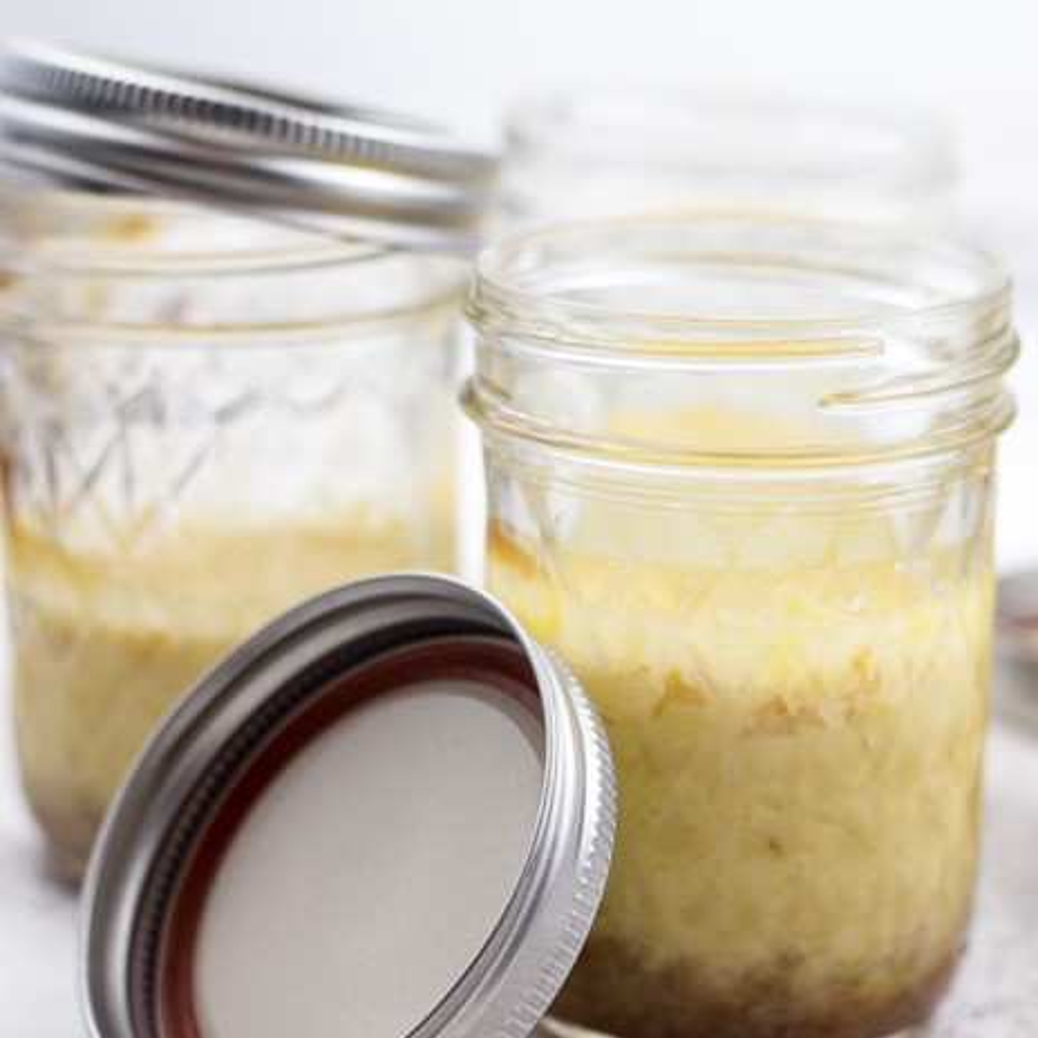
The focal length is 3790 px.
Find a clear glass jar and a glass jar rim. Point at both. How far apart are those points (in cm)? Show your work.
Clear glass jar: at (755, 616), depth: about 46.3 cm
Glass jar rim: at (752, 327), depth: about 45.7 cm
Gap in the image plane: about 3.5 cm
Depth gap = 46.3 - 45.7 = 0.6 cm
Straight-line distance = sqrt(gap in the image plane^2 + depth gap^2) = sqrt(3.5^2 + 0.6^2) = 3.6 cm
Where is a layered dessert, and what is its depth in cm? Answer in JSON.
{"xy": [770, 775], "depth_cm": 46.6}
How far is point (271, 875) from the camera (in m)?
0.485
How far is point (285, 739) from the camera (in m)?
0.496
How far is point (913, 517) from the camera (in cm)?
47.2
